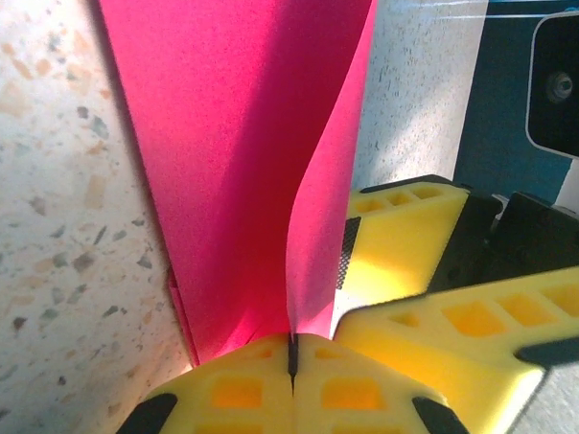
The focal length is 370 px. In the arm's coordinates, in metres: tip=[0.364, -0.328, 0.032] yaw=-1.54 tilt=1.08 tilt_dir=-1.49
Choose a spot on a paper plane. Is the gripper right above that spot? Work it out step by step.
Paper plane: pixel (232, 131)
Going straight down, the gripper lands at: (293, 354)
Offset right in the image ≈ 0.003 m
Offset up in the image ≈ 0.053 m
Image right, in the arm's axes = (cos(yaw), sin(yaw)) = (cos(-1.54), sin(-1.54)) = (0.031, -1.000)
Image up, in the arm's axes = (-sin(yaw), cos(yaw)) = (1.000, 0.031)
Move = offset right × image right + offset up × image up = 0.003 × (0.031, -1.000) + 0.053 × (1.000, 0.031) = (0.053, -0.001) m
Goal = tip + move = (0.364, -0.328) + (0.053, -0.001) = (0.417, -0.329) m
Length of the move = √(0.053² + (-0.001)²) = 0.053 m
Lined up (within 0.02 m)? 0.053 ≥ 0.02, so no
